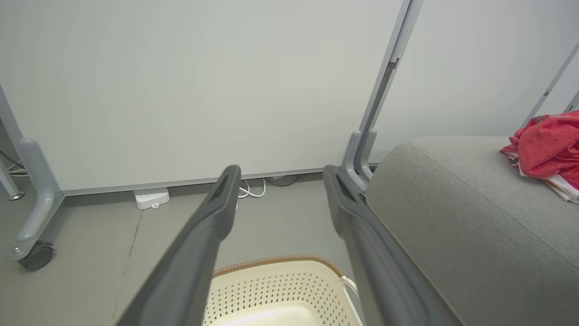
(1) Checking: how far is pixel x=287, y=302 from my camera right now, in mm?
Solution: 484mm or so.
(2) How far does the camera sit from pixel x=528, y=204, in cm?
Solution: Close to 36.2cm.
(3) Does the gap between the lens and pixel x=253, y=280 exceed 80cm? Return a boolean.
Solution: False
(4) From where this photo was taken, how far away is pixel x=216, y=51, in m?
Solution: Approximately 0.528m.
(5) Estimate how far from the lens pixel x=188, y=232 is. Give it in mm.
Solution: Depth: 71mm.
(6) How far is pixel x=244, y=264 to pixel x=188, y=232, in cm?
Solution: 38.1cm
